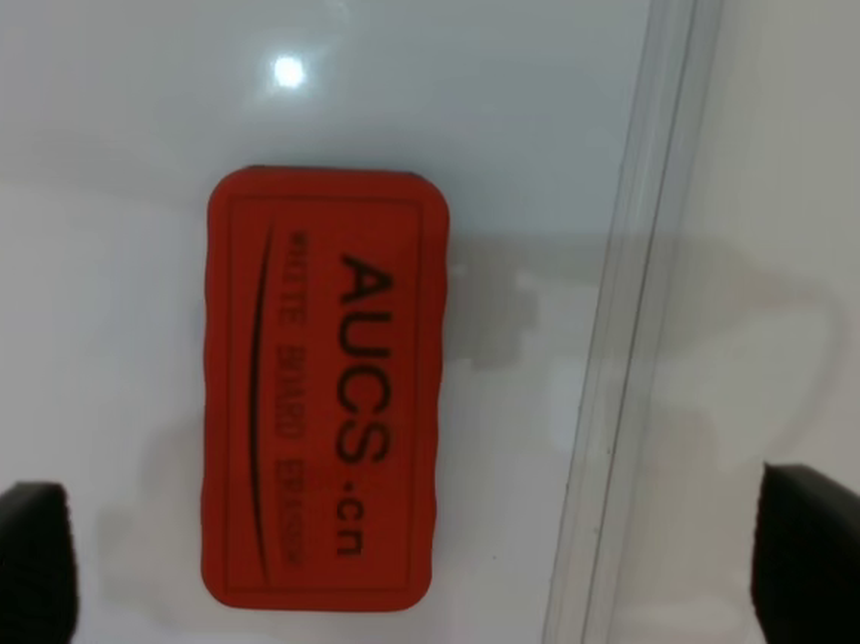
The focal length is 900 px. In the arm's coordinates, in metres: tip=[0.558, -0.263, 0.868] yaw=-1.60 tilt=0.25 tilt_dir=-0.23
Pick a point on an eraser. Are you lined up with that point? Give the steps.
Eraser: pixel (323, 383)
Where the gripper would land: (363, 349)
Error right in the image: about -0.011 m
Error up in the image: about -0.008 m
Image right, in the arm's axes = (cos(yaw), sin(yaw)) = (cos(-1.60), sin(-1.60)) = (-0.029, -1.000)
Image up, in the arm's axes = (-sin(yaw), cos(yaw)) = (1.000, -0.029)
Move = error right * image right + error up * image up = -0.011 * (-0.029, -1.000) + (-0.008) * (1.000, -0.029) = (-0.008, 0.011) m
Goal = tip + move = (0.558, -0.263) + (-0.008, 0.011) = (0.550, -0.252) m
Length of the move = sqrt((-0.008)^2 + 0.011^2) = 0.014 m
Lined up (within 0.02 m)? 0.014 < 0.02, so yes
